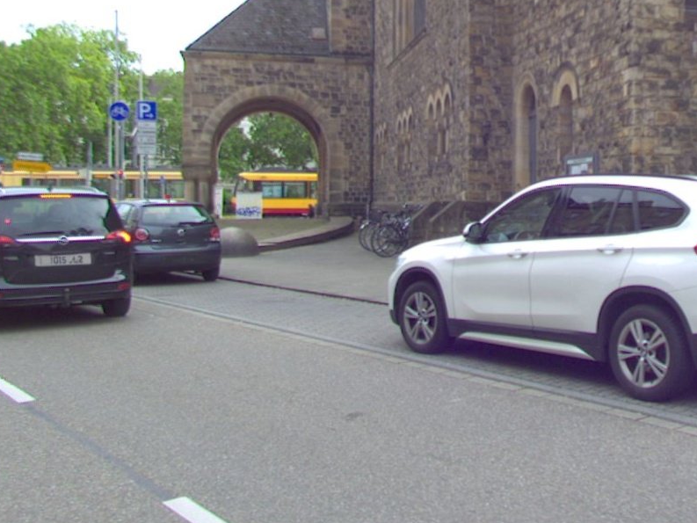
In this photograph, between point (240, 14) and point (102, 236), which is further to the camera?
point (240, 14)

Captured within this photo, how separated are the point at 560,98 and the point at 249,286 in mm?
6570

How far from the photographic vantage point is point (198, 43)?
34.6 m

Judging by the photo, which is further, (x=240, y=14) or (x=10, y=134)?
(x=10, y=134)

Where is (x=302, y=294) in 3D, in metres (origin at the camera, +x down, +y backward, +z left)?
(0.48, -14.23, 0.66)

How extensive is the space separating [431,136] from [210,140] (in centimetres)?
1297

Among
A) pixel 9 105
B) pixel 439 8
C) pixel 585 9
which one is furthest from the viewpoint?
pixel 9 105

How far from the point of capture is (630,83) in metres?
12.8

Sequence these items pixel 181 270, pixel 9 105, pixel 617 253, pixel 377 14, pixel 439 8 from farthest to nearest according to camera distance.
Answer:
pixel 9 105
pixel 377 14
pixel 439 8
pixel 181 270
pixel 617 253

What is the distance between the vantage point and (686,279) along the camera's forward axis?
5.56m

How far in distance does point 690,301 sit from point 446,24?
55.1 feet

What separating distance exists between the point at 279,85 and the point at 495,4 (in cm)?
1662

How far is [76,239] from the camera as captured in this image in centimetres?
1101

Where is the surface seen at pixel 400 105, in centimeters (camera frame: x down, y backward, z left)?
(-493, -2856, -170)

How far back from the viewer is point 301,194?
218ft

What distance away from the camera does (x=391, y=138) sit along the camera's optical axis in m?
30.2

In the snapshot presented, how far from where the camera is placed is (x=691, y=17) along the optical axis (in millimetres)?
12819

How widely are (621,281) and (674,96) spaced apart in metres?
7.87

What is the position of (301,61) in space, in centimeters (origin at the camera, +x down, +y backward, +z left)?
(-757, -3464, 174)

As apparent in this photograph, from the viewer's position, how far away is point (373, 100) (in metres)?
34.8

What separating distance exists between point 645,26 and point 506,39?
667 centimetres

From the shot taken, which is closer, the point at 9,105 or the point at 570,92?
the point at 570,92

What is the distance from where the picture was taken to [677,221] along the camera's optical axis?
18.9 feet
